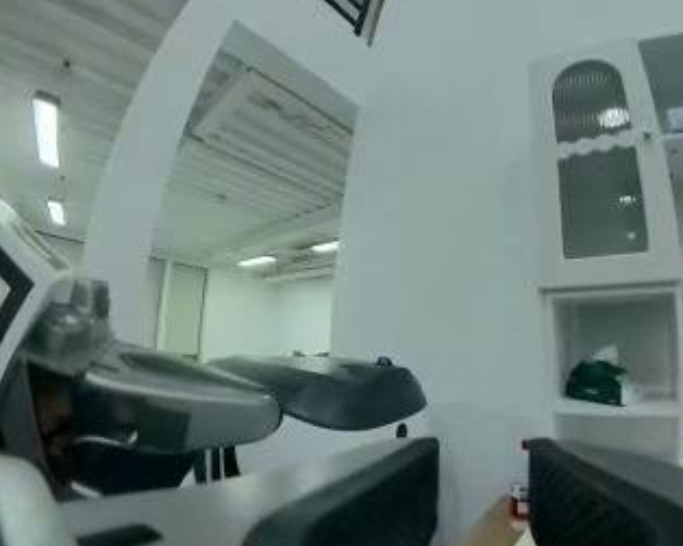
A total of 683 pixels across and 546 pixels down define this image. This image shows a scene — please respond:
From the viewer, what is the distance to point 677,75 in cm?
48.5

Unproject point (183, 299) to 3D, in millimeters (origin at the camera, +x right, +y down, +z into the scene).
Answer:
(-2925, 458, 6374)

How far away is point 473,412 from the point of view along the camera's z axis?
927 mm

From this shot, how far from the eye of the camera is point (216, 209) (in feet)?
14.194

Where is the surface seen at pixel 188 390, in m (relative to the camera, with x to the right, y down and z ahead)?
(-0.078, 0.055, 0.166)

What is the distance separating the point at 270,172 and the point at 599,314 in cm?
308.7

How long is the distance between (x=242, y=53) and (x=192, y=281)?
5.624 metres

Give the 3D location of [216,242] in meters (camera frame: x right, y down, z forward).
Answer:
(-2.082, -0.492, 5.774)

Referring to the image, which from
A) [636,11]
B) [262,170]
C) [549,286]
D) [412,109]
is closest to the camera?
[549,286]

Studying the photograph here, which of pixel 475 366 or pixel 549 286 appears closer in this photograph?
pixel 549 286

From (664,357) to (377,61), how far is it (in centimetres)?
203.3

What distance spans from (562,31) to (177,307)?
22.108 feet

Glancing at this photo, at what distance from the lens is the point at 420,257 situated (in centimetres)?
120.7

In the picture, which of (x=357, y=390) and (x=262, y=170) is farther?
(x=262, y=170)

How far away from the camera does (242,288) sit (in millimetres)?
6991

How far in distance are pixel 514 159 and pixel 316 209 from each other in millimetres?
3142

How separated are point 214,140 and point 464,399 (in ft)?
8.997

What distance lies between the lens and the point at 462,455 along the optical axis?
3.050 feet

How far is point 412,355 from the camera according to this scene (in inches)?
45.61

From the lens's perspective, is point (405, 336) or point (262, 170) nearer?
point (405, 336)

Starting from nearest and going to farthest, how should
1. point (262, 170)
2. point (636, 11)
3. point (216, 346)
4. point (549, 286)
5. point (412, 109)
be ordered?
point (549, 286) < point (636, 11) < point (412, 109) < point (262, 170) < point (216, 346)

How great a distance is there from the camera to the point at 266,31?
144.5 centimetres

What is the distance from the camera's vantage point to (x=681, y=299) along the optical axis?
0.377m
